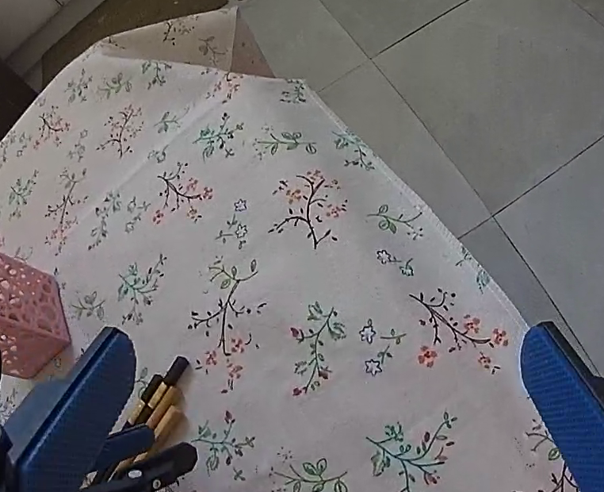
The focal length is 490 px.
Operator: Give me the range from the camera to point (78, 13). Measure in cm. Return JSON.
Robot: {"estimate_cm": 104.6}
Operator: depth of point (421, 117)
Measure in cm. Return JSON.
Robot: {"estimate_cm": 59.4}
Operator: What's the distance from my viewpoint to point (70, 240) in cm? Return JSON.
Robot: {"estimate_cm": 39.3}
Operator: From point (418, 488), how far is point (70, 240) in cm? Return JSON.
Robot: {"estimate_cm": 33.5}
